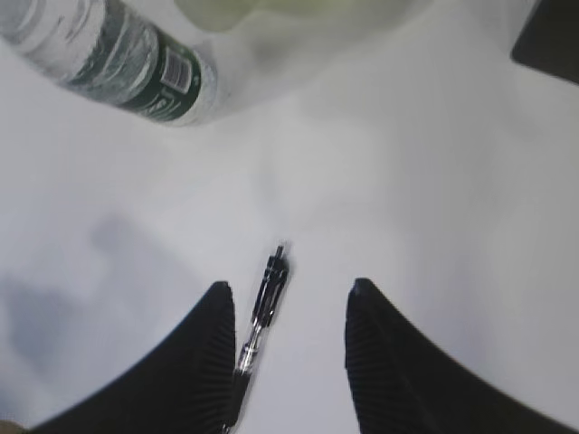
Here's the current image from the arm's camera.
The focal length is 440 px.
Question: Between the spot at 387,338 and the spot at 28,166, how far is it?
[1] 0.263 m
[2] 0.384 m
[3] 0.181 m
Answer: [2]

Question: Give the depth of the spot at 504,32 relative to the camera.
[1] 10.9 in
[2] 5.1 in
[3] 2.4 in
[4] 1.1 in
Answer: [1]

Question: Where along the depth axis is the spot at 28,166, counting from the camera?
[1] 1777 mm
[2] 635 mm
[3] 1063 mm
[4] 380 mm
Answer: [4]

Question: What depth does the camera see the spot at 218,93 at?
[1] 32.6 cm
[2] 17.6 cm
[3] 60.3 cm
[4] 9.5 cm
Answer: [1]

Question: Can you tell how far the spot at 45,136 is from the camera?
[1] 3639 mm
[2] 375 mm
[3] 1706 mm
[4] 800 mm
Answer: [2]

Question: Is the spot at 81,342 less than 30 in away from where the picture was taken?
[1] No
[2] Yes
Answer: [2]

